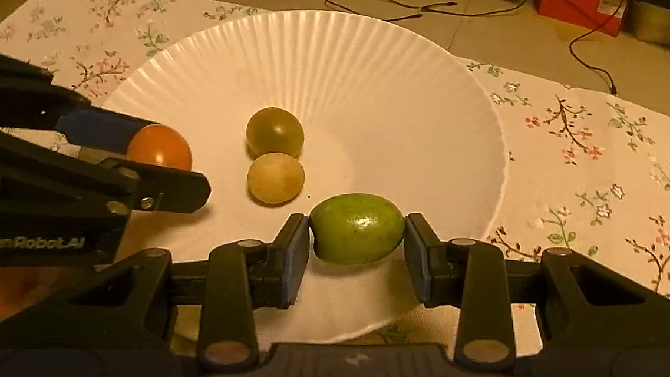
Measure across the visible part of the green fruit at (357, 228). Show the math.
Physical size ≈ 2.1 cm
Edges: (357, 193), (357, 266)
Size in the image = 266 − 193 = 73 px
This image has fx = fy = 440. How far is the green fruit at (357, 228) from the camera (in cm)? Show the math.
Depth = focal length × physical size ÷ size in the image = 440 × 2.1 ÷ 73 = 12.7 cm
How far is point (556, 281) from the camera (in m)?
0.073
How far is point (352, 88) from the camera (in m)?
0.208
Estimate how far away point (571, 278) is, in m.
0.073
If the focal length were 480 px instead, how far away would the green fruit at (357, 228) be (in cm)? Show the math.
Depth = focal length × physical size ÷ size in the image = 480 × 2.1 ÷ 73 = 13.8 cm
